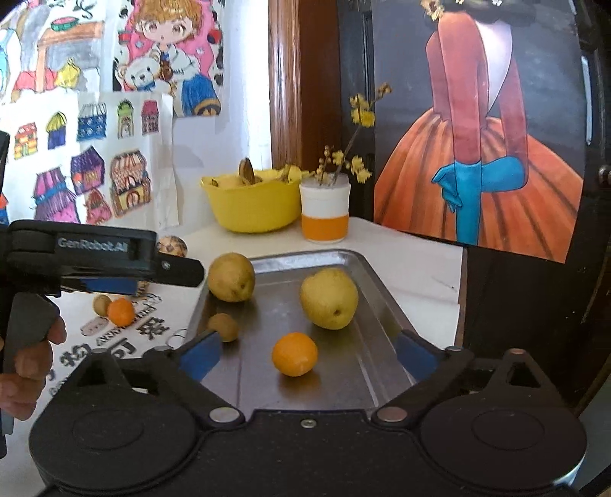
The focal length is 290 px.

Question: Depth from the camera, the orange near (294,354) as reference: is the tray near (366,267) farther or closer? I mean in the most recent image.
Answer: Farther

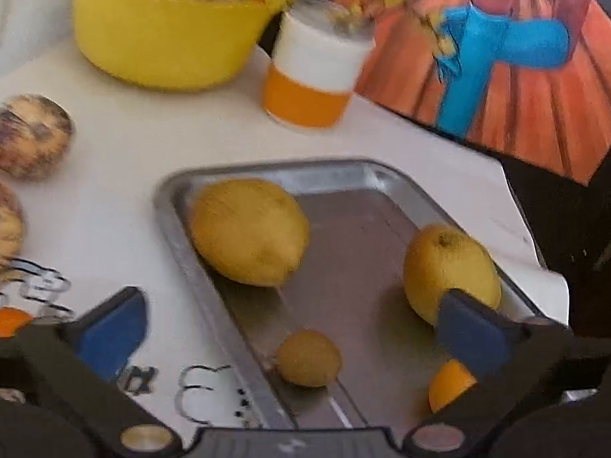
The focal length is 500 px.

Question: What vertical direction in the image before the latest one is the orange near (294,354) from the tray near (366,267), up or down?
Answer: Down

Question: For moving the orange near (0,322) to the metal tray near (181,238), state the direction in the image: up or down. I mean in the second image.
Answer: Up

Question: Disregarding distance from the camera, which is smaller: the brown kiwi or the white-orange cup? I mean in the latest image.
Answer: The brown kiwi

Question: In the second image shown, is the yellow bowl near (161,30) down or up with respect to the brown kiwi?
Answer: Up

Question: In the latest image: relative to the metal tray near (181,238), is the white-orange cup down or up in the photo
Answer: Up

